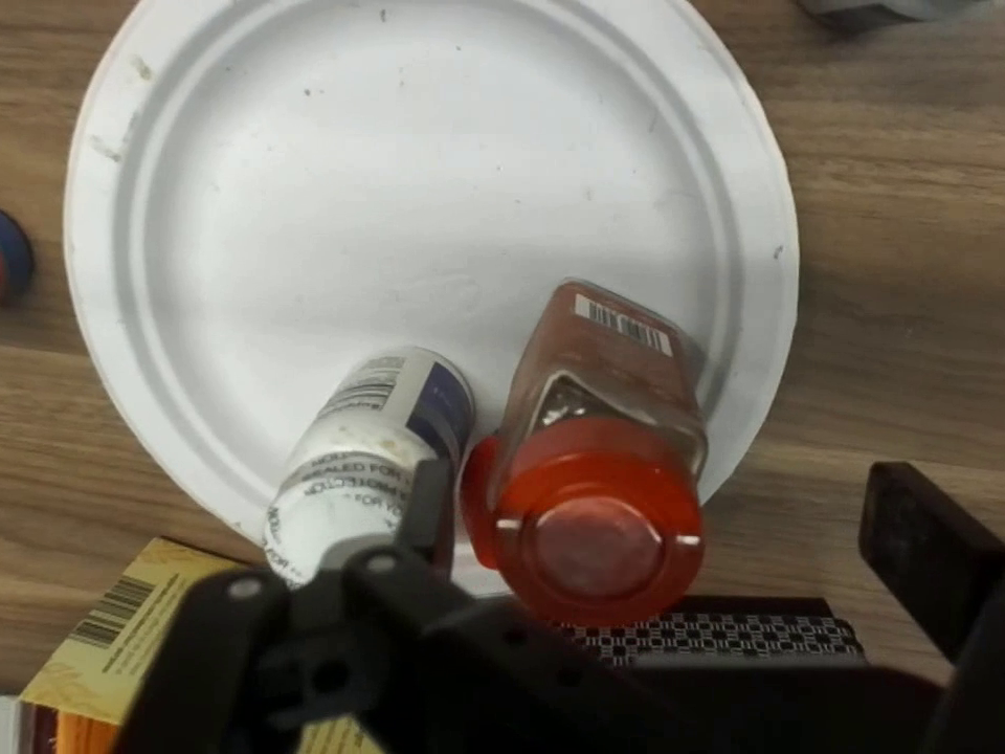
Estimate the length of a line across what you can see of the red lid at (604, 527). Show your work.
True span ≈ 4.3 cm
Opposite edges: (505, 475), (694, 575)
Span in the image = √((694 − 505)² + (575 − 475)²) = 214 px
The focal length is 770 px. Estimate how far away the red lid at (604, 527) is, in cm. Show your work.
Depth = focal length × true span / span in the image = 770 × 4.3 / 214 = 15.5 cm
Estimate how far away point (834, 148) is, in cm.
22.0
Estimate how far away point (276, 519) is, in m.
0.189
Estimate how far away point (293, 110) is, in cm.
22.7
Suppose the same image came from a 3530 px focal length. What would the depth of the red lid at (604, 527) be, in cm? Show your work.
Depth = focal length × true span / span in the image = 3530 × 4.3 / 214 = 70.9 cm
